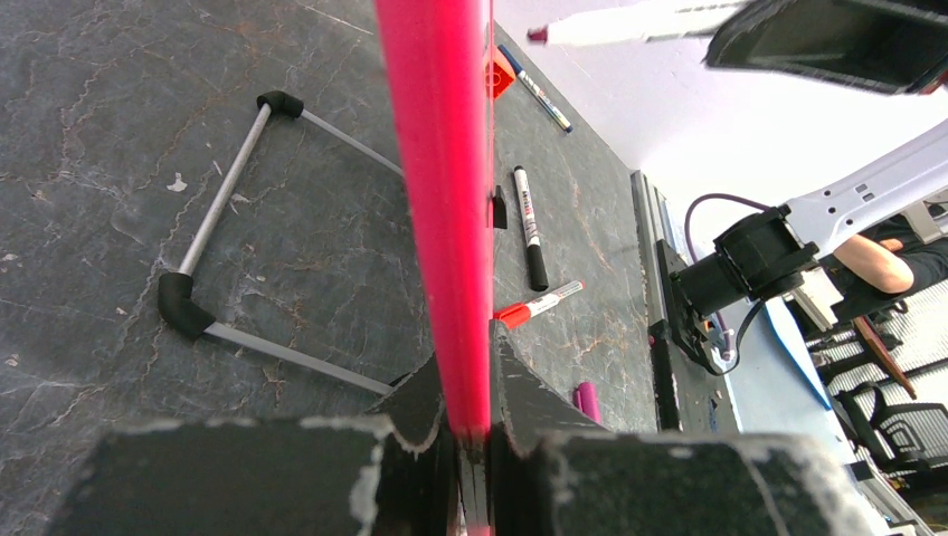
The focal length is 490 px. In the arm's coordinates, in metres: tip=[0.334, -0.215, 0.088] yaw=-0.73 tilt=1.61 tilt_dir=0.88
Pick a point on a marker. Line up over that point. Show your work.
Marker: at (534, 256)
Going straight down, the gripper lands at: (342, 426)
Offset right in the picture ≈ 0.128 m
Offset up in the picture ≈ 0.176 m
Picture right, in the arm's axes = (cos(yaw), sin(yaw)) = (cos(-0.73), sin(-0.73)) = (0.745, -0.667)
Picture up, in the arm's axes = (-sin(yaw), cos(yaw)) = (0.667, 0.745)
Move = offset right × picture right + offset up × picture up = 0.128 × (0.745, -0.667) + 0.176 × (0.667, 0.745) = (0.213, 0.046) m
New position = tip + move = (0.334, -0.215) + (0.213, 0.046) = (0.547, -0.169) m
Length of the move = √(0.213² + 0.046²) = 0.218 m
Already lined up (within 0.02 m)? 0.218 ≥ 0.02, so no
